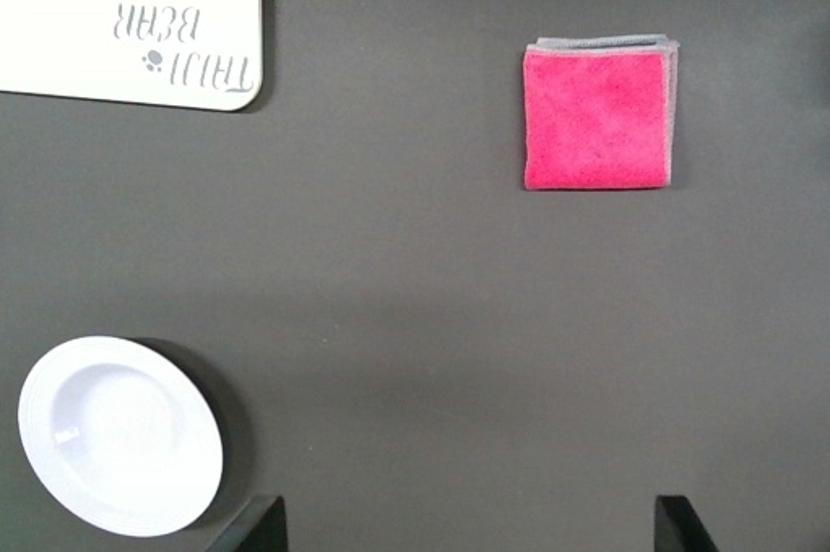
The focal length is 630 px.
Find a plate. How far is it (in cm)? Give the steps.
Location: (117, 431)
Endpoints: (42, 358), (198, 514)
Size in the image = √((198 − 42)² + (514 − 358)²) = 221 px
Actual size ≈ 21.8 cm
Depth = focal length × actual size / size in the image = 630 × 21.8 / 221 = 62.1 cm
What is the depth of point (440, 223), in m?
0.57
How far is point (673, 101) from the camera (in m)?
0.51
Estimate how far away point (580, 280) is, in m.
0.56
